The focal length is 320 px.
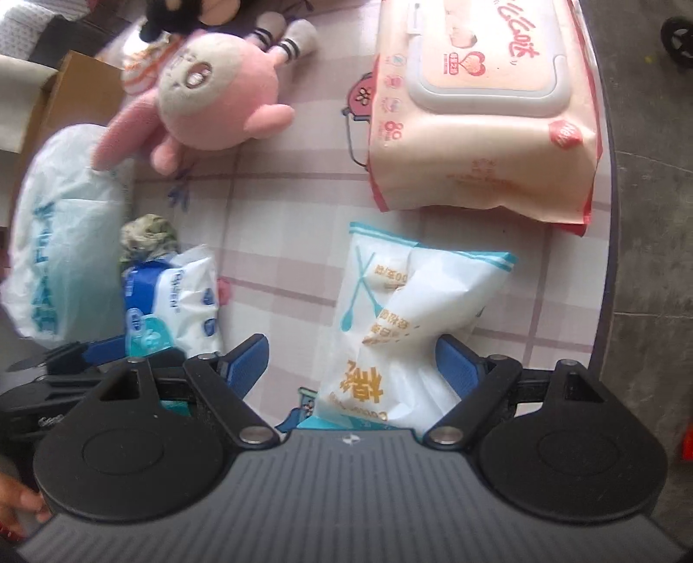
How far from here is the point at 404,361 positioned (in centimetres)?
13.0

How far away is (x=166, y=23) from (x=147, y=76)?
0.203ft

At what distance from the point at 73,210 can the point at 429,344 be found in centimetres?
29.9

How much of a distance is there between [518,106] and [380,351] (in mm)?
122

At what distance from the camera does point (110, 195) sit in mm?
234

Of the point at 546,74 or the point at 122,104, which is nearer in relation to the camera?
the point at 546,74

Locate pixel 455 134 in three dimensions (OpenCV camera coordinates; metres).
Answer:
(0.046, -0.057, 0.131)

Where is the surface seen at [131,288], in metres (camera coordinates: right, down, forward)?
(-0.159, 0.018, 0.197)

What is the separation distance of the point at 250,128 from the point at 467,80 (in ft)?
0.441

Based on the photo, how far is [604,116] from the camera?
0.137 m

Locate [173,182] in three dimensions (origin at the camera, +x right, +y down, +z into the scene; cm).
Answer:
(-16.3, -7.6, 26.3)

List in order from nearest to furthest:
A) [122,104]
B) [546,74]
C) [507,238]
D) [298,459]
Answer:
[298,459], [546,74], [507,238], [122,104]

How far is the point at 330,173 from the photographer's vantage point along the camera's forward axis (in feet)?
0.680

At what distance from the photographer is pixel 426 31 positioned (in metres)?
0.133

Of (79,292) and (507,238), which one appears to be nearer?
(507,238)

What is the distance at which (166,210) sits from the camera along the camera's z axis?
266mm

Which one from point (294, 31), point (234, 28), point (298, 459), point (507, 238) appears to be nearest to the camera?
point (298, 459)

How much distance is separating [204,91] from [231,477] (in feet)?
0.665

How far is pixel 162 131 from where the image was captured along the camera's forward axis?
9.06 inches

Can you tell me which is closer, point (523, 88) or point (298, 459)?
point (298, 459)

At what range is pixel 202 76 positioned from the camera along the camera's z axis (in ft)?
0.543

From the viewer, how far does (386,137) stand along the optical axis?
146 millimetres

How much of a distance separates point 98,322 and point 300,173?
0.236 m
